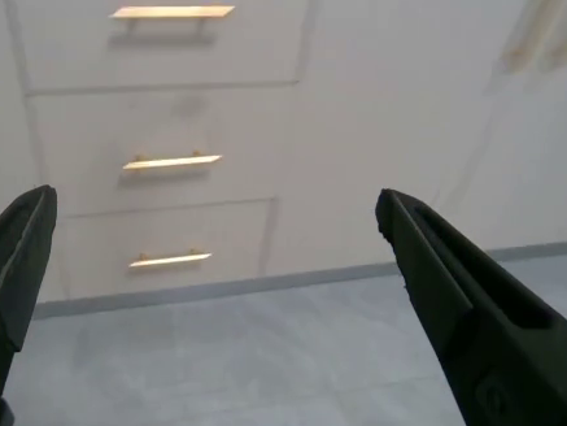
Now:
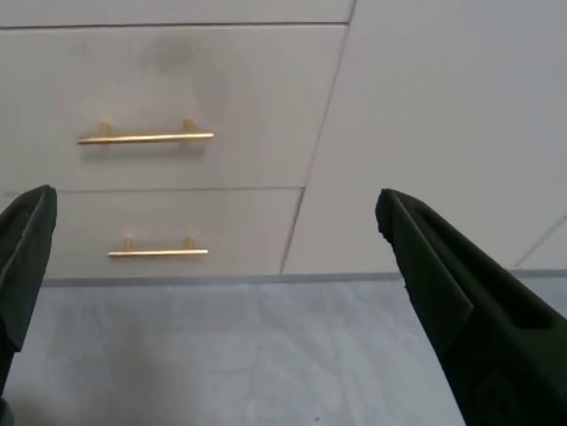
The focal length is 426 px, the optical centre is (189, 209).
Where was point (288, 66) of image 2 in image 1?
[261, 111]
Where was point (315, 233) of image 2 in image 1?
[283, 235]
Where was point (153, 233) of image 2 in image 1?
[165, 245]
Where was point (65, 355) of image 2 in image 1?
[92, 364]
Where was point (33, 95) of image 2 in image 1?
[94, 137]
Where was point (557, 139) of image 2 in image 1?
[424, 152]
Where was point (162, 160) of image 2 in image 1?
[177, 182]
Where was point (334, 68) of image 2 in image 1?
[288, 111]
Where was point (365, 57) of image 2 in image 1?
[306, 103]
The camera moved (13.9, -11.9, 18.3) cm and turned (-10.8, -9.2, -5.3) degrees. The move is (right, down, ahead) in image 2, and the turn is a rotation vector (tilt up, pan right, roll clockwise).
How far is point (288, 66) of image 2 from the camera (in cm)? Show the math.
In image 1: (261, 111)
Lens distortion: small
Without the rotation = (261, 111) rotated by (10.8, 9.2, 5.3) degrees = (355, 26)
Shift in x = 355 - 288 = 67 px
Pixels from centre = 355 - 189 = 166 px
Depth = (focal length * move right - pixels from centre * move ahead) / shift = (426 * 13.9 - 166 * 18.3) / 67 = (5921.4 - 3037.8) / 67 = 2883.6 / 67 = 43.0 cm
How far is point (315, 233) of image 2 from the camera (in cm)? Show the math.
In image 1: (283, 235)
Lens distortion: small
Without the rotation = (283, 235) rotated by (10.8, 9.2, 5.3) degrees = (360, 166)
Shift in y = 166 - 233 = -67 px
Pixels from centre = 166 - 209 = -43 px
Depth = (focal length * move down - pixels from centre * move ahead) / shift = (426 * (-11.9) - (-43) * 18.3) / (-67) = (-5069.4 - (-786.9)) / (-67) = -4282.5 / (-67) = 63.9 cm
